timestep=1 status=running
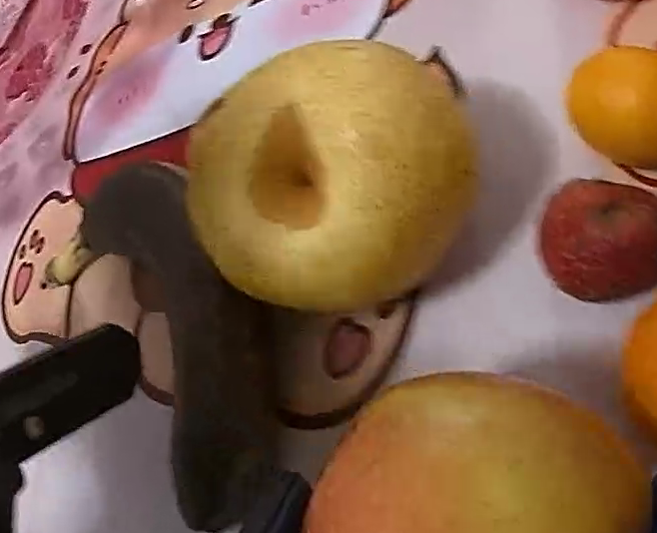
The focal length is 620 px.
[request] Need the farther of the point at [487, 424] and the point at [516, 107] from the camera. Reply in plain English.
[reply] From the camera's viewpoint, the farther of the point at [487, 424] and the point at [516, 107] is the point at [516, 107].
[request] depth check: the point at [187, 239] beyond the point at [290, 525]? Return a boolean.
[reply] true
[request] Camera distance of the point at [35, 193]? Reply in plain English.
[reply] The range from the camera to the point at [35, 193] is 27.8 centimeters.
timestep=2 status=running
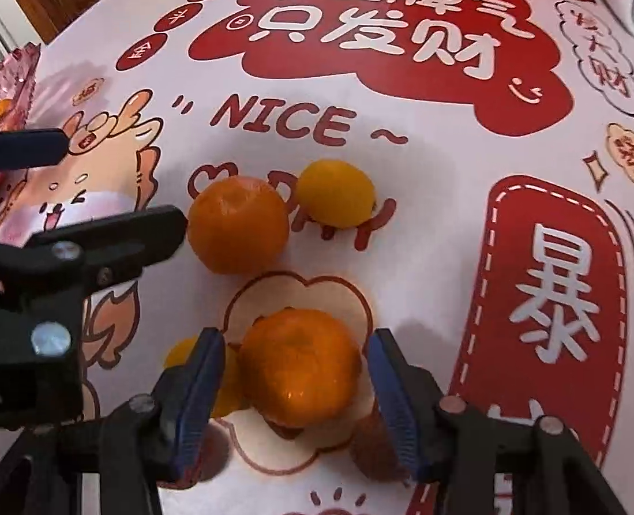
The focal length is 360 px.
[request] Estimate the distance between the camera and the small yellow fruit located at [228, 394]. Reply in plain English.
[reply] The distance from the camera to the small yellow fruit located at [228, 394] comes out to 12.1 centimeters.
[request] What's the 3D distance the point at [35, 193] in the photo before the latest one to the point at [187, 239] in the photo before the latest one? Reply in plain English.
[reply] Straight-line distance, the point at [35, 193] in the photo before the latest one to the point at [187, 239] in the photo before the latest one: 15.2 centimeters.
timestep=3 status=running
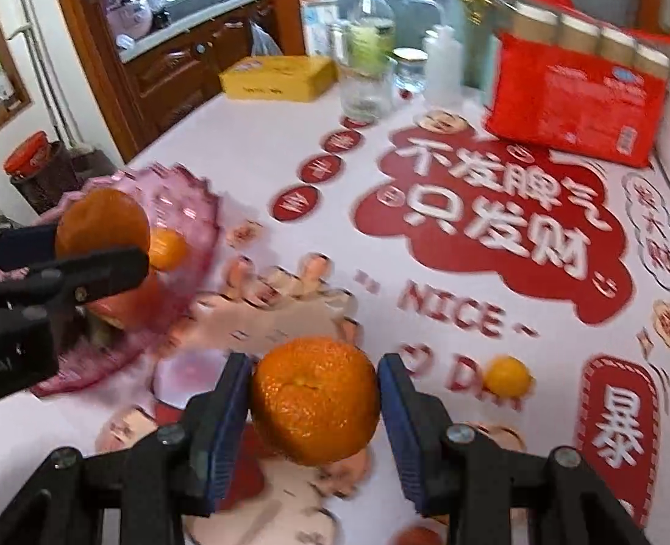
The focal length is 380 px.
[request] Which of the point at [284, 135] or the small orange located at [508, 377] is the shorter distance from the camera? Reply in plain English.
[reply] Between the point at [284, 135] and the small orange located at [508, 377], the lens is nearest to the small orange located at [508, 377].
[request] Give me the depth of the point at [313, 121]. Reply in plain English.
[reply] The point at [313, 121] lies at roughly 52.7 centimeters from the camera.
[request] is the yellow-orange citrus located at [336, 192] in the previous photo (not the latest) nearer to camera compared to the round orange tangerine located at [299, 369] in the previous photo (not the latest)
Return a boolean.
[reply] false
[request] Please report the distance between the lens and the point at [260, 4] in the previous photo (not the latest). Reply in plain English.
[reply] From where the picture was taken, the point at [260, 4] in the previous photo (not the latest) is about 28.4 centimeters away.
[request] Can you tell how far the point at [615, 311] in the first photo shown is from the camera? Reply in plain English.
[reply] The point at [615, 311] in the first photo shown is at a depth of 14.1 centimeters.
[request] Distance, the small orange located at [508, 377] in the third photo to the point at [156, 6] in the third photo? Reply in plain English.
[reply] distance from the small orange located at [508, 377] in the third photo to the point at [156, 6] in the third photo is roughly 164.7 centimeters
